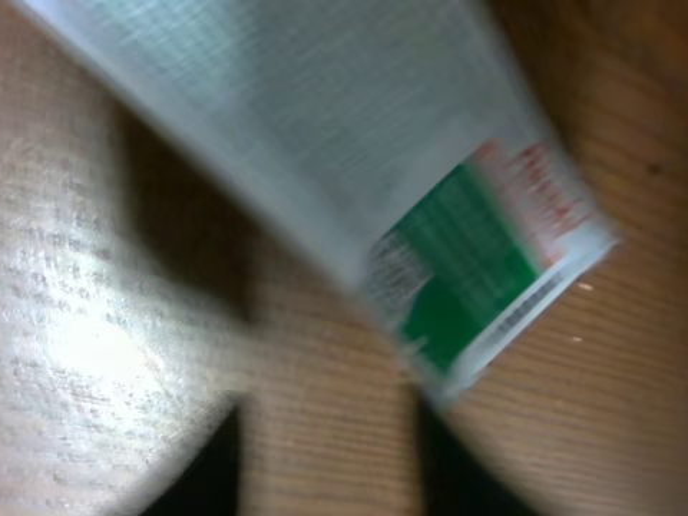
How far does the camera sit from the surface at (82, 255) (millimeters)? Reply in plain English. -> Roughly 93mm.
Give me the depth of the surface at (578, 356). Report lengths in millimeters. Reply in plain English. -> About 148mm from the camera.
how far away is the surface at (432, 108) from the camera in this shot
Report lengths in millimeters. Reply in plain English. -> It's about 102mm away.
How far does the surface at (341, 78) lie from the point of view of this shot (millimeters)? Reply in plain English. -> Maybe 94mm.
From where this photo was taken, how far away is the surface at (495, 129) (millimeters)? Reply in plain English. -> I'd say 109mm.
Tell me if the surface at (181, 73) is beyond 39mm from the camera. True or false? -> True
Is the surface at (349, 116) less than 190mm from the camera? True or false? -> True
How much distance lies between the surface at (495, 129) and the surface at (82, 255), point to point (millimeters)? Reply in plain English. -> 95mm
